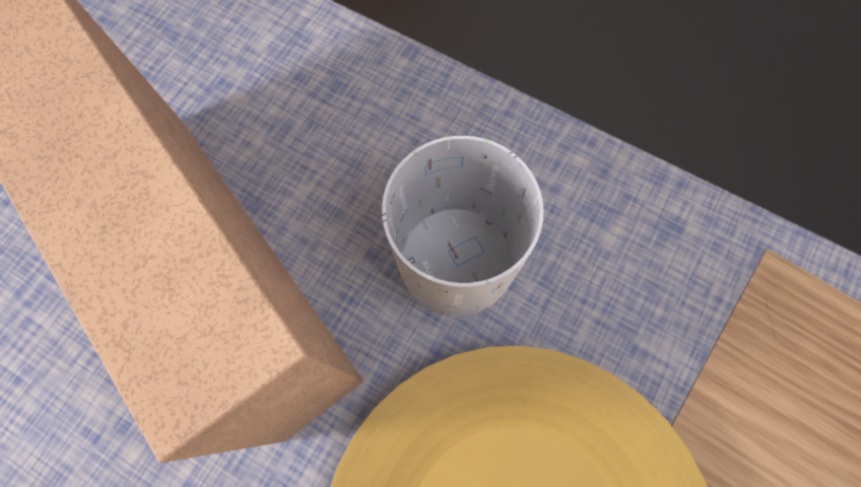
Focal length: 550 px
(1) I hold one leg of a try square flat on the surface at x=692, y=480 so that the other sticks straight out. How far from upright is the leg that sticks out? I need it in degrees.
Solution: 24
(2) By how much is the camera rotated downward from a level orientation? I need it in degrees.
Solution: 73
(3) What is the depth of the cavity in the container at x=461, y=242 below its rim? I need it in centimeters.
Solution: 10
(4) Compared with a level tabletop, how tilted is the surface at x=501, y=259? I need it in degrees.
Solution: 0
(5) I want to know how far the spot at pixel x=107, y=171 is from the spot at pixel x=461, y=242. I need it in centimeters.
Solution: 23
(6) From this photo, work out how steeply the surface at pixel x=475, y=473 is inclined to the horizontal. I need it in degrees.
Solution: 0
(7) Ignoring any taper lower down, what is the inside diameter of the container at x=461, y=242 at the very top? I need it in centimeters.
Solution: 8
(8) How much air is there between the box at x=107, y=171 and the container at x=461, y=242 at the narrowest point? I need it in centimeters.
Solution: 6
